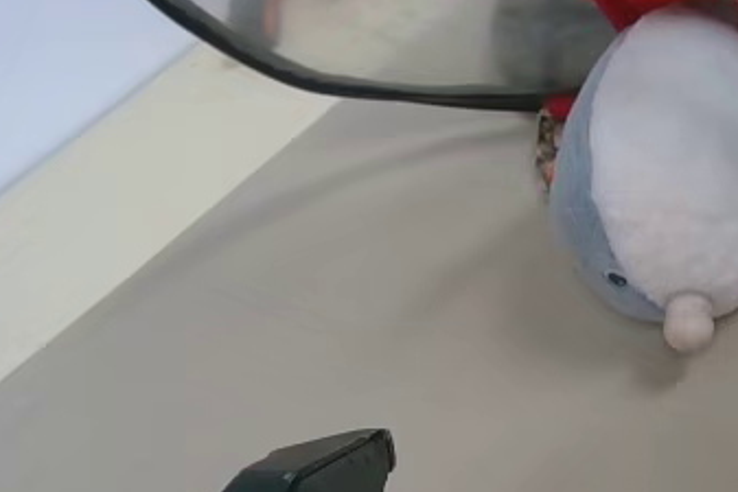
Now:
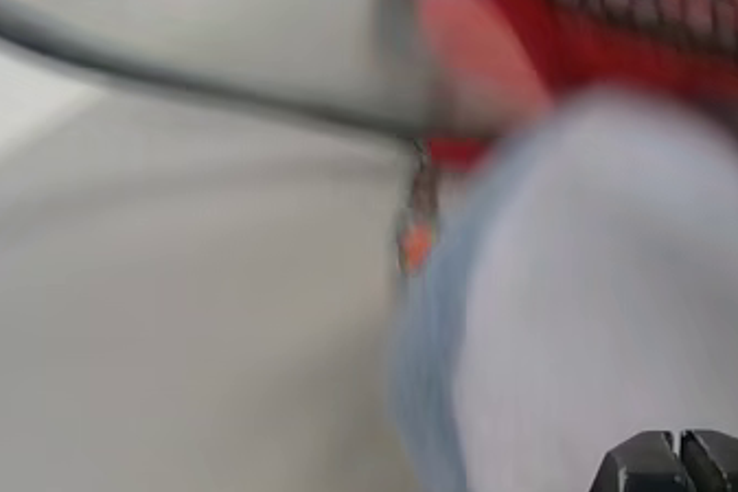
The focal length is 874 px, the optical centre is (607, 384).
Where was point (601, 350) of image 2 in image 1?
[674, 150]
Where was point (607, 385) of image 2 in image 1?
[681, 168]
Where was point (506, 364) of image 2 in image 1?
[622, 165]
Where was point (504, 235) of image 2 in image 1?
[610, 98]
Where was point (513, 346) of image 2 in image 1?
[624, 155]
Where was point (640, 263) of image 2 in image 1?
[690, 102]
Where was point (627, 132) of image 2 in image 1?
[672, 33]
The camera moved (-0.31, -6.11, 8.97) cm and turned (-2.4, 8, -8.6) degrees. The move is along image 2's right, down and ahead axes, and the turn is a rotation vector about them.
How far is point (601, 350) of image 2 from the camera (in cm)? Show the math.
In image 1: (674, 150)
Lens distortion: small
Corrected for the turn = (674, 150) rotated by (2.4, -8, 8.6) degrees = (590, 115)
Disparity in y = 115 - 350 = -235 px
Pixels from centre = 115 - 384 = -269 px
Depth = (focal length × move down - pixels from centre × move ahead) / disparity = (874 × (-6.11) - (-269) × 8.97) / (-235) = (-5340.14 - (-2412.93)) / (-235) = -2927.21 / (-235) = 12.5 cm
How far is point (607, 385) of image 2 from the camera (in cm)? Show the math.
In image 1: (681, 168)
Lens distortion: small
Corrected for the turn = (681, 168) rotated by (2.4, -8, 8.6) degrees = (594, 134)
Disparity in y = 134 - 385 = -251 px
Pixels from centre = 134 - 384 = -250 px
Depth = (focal length × move down - pixels from centre × move ahead) / disparity = (874 × (-6.11) - (-250) × 8.97) / (-251) = (-5340.14 - (-2242.5)) / (-251) = -3097.64 / (-251) = 12.3 cm
